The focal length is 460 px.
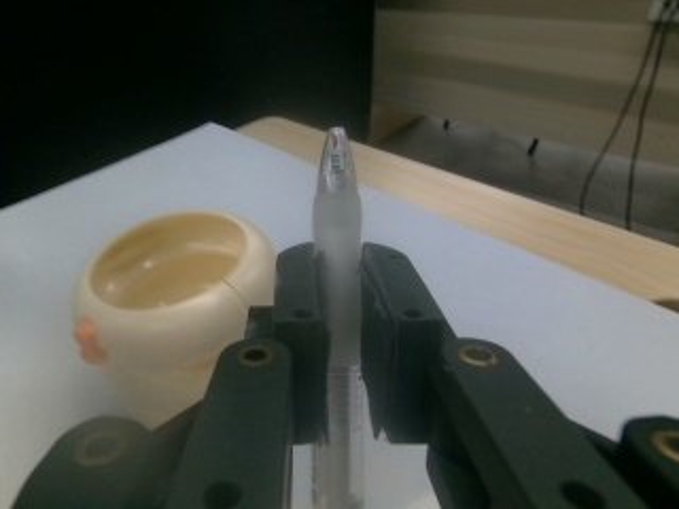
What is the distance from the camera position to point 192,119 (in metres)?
0.99

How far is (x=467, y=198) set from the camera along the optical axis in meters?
0.47

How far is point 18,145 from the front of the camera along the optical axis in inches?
31.45

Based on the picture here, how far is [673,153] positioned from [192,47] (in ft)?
3.98

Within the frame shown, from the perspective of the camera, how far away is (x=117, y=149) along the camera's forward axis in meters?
0.92

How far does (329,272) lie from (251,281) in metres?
0.12

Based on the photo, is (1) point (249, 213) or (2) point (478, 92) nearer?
(1) point (249, 213)

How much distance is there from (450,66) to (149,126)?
1024 millimetres

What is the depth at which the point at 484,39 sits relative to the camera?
4.660ft

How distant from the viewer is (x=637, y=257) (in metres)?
0.38

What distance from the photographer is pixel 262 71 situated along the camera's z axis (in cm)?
107.3

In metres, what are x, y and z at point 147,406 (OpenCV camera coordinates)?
(-0.092, 0.073, 0.212)

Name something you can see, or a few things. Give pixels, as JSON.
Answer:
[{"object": "clear pen", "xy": [336, 227]}]

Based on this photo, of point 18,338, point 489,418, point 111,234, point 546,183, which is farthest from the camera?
point 546,183

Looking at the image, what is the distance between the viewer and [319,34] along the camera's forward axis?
3.815 feet

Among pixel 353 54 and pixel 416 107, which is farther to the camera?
pixel 416 107

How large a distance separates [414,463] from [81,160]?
903mm

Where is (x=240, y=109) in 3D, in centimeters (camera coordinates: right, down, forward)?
(-23.4, -34.2, 106.8)
